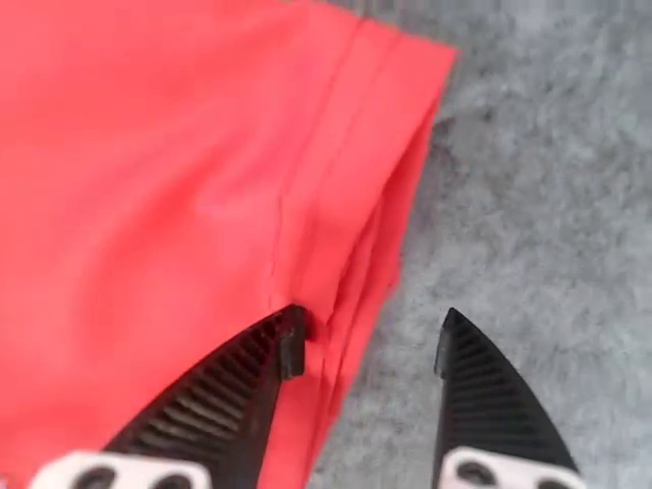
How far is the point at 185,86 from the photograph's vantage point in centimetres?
11.1

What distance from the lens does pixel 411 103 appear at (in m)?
0.112

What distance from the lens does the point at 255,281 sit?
134 mm

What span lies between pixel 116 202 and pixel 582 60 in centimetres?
12.3

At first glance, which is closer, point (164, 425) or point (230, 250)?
point (164, 425)

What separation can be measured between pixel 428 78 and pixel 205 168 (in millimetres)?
60

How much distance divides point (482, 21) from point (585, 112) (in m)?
0.035

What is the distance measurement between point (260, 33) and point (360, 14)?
0.078ft

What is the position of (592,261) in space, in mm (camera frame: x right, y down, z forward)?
(75, 5, 135)

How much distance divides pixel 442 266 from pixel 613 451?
105 mm

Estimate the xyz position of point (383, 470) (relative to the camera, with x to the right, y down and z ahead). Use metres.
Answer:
(0.018, 0.086, 0.176)

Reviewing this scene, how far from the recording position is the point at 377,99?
11.3cm

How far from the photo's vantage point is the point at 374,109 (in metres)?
0.114

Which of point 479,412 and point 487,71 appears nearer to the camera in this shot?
point 479,412

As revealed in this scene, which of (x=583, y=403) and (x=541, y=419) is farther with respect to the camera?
(x=583, y=403)

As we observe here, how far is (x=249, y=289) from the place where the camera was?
13.5 centimetres

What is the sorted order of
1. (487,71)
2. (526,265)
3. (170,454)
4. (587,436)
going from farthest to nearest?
(587,436) → (526,265) → (487,71) → (170,454)

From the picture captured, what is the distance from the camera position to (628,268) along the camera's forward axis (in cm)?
13.6

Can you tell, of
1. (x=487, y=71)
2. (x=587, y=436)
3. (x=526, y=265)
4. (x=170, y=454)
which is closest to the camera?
(x=170, y=454)

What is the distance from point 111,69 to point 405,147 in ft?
0.240

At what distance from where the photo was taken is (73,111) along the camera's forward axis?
114 millimetres

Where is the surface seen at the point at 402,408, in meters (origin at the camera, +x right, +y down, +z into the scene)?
(0.024, 0.057, 0.162)

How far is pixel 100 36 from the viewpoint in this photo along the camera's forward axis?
106 mm
